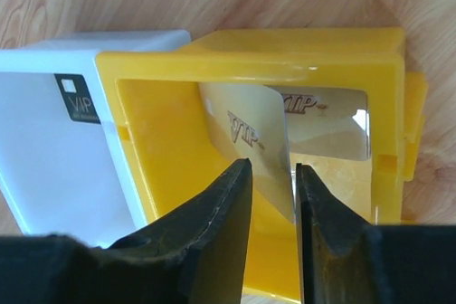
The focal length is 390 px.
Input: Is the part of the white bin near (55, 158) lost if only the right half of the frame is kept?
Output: yes
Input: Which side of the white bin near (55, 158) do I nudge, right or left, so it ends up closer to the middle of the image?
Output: left
